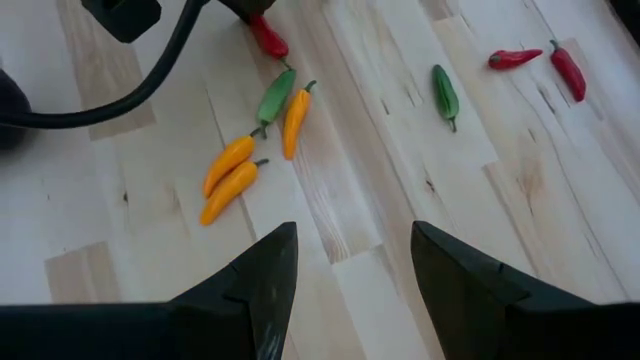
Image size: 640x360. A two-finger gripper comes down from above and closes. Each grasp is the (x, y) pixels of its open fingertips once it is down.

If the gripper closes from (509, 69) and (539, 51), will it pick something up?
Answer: No

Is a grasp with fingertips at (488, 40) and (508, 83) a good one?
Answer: Yes

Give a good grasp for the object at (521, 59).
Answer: [[506, 46], [516, 74]]

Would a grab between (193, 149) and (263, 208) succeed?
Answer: Yes

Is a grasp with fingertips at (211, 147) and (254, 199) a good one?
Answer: Yes

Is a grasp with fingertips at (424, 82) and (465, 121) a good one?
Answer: No

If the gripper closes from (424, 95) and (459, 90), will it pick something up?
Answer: Yes

